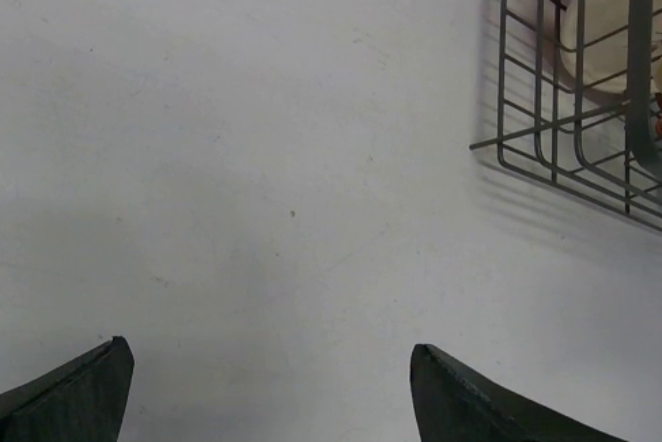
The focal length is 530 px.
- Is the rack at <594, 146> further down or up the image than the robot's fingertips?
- In the image, the rack at <594, 146> appears further up.
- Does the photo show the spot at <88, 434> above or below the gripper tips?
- The spot at <88, 434> appears below the gripper tips in the photo.
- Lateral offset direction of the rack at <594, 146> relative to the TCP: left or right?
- Right, no doubt.
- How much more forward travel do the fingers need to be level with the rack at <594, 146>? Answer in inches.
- I'd say 11.5 in.
